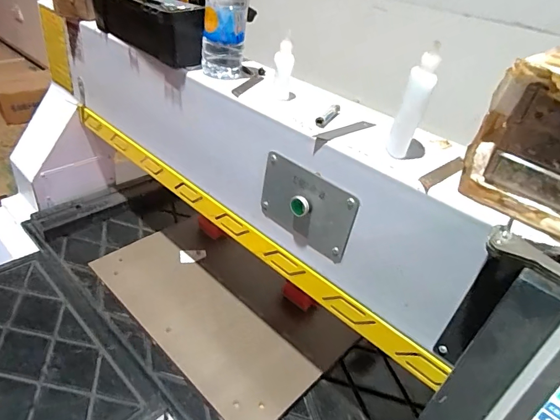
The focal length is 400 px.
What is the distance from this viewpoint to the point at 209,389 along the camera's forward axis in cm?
70.4

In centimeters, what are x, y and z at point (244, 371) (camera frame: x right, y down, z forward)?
(-6.6, 29.4, 73.1)

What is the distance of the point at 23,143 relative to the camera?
3.313 ft

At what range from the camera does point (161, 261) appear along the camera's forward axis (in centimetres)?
91.8

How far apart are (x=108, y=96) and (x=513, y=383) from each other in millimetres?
893

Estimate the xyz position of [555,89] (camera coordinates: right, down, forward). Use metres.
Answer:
(0.227, -0.100, 0.355)

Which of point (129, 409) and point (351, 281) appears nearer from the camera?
point (351, 281)

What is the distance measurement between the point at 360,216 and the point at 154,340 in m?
0.483

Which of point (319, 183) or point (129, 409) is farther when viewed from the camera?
point (129, 409)

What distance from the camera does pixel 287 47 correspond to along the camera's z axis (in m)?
0.555

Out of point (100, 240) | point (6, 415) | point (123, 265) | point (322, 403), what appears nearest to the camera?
point (6, 415)

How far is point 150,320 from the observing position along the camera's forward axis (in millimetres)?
787

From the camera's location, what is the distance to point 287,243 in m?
0.616

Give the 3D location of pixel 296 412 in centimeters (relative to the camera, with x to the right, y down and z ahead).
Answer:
(2.8, 35.2, 70.6)

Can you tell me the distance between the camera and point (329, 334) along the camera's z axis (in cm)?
83.0

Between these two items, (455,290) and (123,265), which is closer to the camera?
(455,290)

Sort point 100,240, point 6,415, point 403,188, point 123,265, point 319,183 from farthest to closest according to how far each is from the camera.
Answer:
point 100,240 → point 123,265 → point 6,415 → point 319,183 → point 403,188

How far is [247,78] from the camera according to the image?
63.0 cm

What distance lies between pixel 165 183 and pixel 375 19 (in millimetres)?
1392

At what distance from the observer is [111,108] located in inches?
35.72

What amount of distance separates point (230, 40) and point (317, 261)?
0.345m

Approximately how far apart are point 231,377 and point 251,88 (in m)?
0.502

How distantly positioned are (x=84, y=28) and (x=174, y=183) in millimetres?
381
